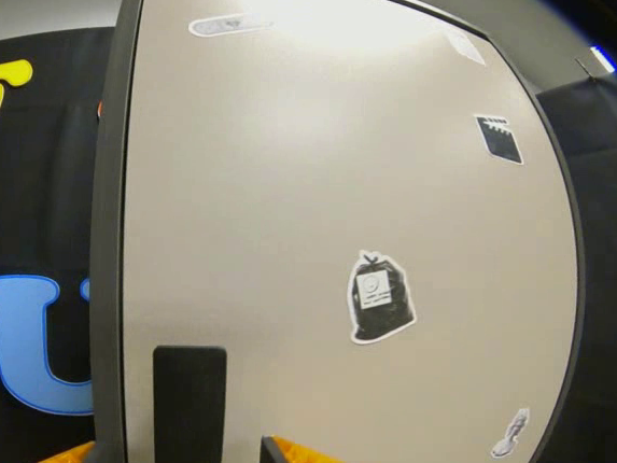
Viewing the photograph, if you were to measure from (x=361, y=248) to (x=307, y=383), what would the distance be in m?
0.085

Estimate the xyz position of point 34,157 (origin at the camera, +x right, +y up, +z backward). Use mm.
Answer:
(-497, 195, -520)

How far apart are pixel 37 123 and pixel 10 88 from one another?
0.156m

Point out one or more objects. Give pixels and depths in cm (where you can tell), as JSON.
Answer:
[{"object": "handle", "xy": [191, 447]}, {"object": "shoe cabinet door", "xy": [346, 216], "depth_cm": 19.0}]

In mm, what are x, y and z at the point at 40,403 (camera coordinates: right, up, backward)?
(-460, -347, -420)

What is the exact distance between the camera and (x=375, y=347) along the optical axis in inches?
7.13

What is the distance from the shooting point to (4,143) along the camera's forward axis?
49.8cm

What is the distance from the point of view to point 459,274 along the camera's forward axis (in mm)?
207

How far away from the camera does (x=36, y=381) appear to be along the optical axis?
16.86 inches

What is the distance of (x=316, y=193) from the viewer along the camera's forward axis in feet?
0.618

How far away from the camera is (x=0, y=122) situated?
50.1 cm

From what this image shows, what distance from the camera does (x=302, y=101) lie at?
20.1cm

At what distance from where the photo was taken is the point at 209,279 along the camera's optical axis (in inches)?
6.41

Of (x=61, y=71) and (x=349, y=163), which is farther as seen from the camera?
(x=61, y=71)

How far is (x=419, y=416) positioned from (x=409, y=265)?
10.4 centimetres

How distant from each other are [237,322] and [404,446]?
0.466ft

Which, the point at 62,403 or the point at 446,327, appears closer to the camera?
the point at 446,327
